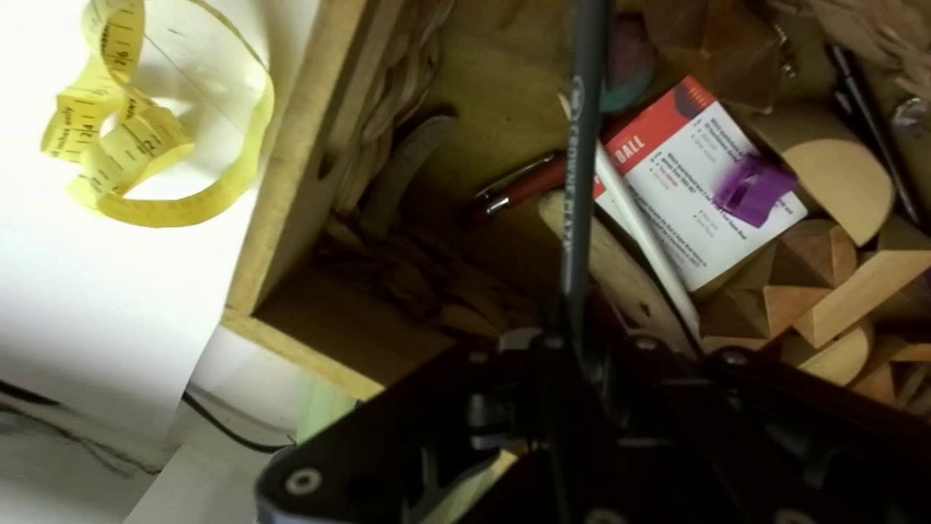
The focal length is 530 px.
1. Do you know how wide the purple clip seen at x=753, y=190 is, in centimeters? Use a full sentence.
The breadth of the purple clip seen at x=753, y=190 is about 2.2 centimeters.
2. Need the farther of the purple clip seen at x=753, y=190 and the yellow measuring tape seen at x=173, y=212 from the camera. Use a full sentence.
When the purple clip seen at x=753, y=190 and the yellow measuring tape seen at x=173, y=212 are compared by camera distance, the farther is the yellow measuring tape.
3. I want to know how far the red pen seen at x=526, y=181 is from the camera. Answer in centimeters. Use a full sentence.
Along the camera's viewing axis, the red pen seen at x=526, y=181 is 24.5 centimeters out.
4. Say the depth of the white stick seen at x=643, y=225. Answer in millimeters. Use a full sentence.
The estimated depth of the white stick seen at x=643, y=225 from the camera is 240 millimeters.
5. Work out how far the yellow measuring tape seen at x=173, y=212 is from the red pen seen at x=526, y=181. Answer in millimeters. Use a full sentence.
The 3D distance between the yellow measuring tape seen at x=173, y=212 and the red pen seen at x=526, y=181 comes to 171 millimeters.
